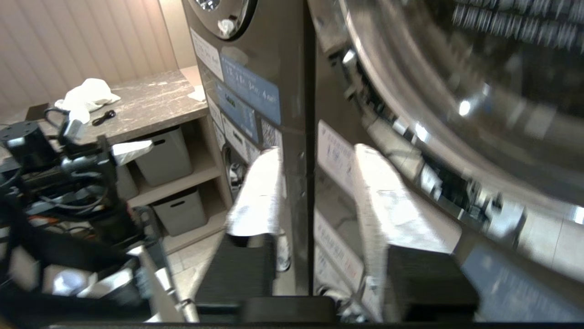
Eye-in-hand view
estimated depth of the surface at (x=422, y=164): 346 millimeters
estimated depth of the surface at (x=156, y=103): 1330 millimeters
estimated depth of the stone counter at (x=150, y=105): 1326 millimeters
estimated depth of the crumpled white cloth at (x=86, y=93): 1300 millimeters
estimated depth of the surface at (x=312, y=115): 623 millimeters
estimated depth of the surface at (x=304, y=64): 558 millimeters
